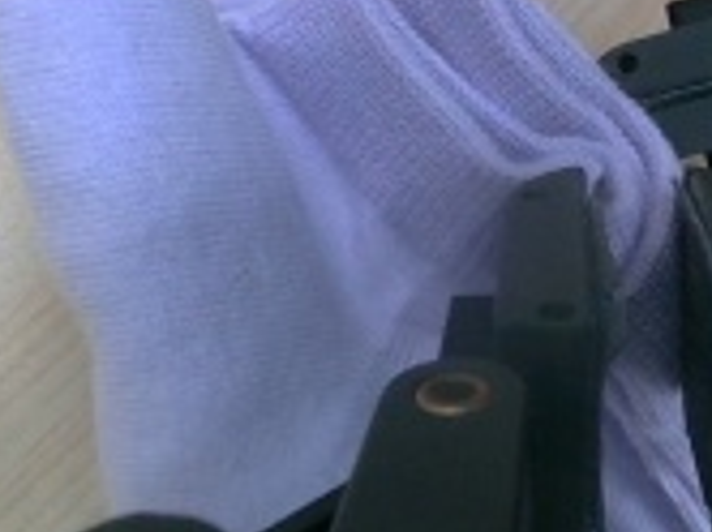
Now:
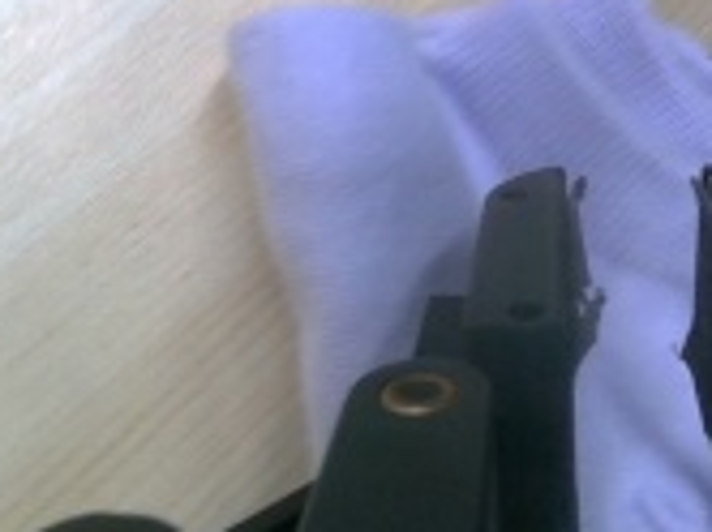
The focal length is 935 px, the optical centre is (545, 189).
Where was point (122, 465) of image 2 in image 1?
out of view
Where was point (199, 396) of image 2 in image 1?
out of view
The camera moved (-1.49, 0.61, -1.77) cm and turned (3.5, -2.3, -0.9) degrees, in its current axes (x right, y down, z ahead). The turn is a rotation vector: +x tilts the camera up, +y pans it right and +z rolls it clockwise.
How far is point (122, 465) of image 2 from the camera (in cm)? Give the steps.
Match in image 1: out of view, so can't triangulate
Depth: about 11.9 cm
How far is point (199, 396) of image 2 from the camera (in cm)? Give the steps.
Match in image 1: out of view, so can't triangulate
Depth: about 12.4 cm
